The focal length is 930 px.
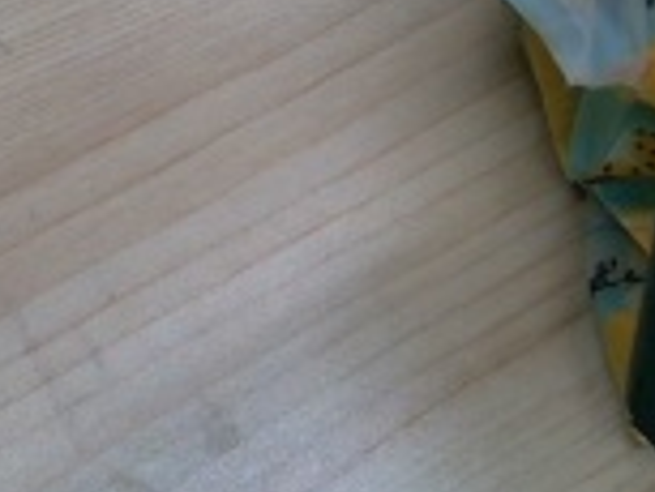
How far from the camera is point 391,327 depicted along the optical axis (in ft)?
0.53

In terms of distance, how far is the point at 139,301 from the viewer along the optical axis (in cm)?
16.0

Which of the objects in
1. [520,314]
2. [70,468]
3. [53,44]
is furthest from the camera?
[53,44]

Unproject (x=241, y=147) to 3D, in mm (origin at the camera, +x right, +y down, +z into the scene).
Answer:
(-17, -19, 177)

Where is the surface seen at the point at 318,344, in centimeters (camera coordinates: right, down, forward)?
(-0.2, 1.6, 15.9)

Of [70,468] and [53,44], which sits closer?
[70,468]

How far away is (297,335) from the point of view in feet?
0.52

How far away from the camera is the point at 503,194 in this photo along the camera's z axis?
17.7cm

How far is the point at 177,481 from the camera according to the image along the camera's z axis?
0.15m

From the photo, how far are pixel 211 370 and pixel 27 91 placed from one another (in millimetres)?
70

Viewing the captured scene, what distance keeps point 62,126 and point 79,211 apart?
20 mm

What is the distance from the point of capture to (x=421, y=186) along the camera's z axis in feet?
0.58

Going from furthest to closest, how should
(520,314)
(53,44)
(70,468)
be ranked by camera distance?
(53,44)
(520,314)
(70,468)

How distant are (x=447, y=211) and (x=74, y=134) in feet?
0.23

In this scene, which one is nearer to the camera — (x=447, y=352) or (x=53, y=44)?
(x=447, y=352)

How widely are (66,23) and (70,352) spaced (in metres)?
0.07

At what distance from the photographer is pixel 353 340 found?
16.0cm

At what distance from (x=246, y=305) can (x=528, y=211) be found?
5.4 cm

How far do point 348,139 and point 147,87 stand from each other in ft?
0.13

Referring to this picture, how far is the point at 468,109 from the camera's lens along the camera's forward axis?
185mm

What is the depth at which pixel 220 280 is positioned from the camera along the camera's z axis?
0.535ft

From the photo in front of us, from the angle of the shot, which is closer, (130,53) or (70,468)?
(70,468)

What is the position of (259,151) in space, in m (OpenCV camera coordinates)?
(-0.013, -0.018, 0.177)
